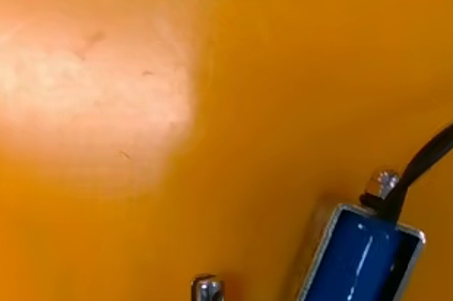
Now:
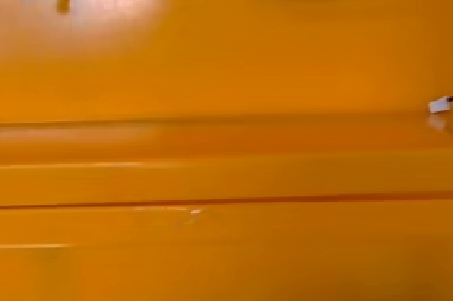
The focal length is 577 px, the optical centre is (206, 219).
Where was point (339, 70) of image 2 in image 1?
out of view
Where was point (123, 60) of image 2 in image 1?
out of view
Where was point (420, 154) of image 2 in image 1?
out of view
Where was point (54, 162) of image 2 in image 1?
out of view
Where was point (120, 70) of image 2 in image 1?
out of view
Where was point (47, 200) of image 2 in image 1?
out of view
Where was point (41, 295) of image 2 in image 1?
out of view
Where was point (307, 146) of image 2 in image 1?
out of view
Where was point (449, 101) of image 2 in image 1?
out of view
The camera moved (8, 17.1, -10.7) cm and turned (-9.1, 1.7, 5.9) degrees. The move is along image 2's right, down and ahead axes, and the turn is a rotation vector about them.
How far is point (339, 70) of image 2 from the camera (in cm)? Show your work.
Match in image 1: out of view, so can't triangulate
Estimated depth ~ 24.8 cm
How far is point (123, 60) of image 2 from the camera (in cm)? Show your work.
Match in image 1: out of view, so can't triangulate
Estimated depth ~ 24.5 cm
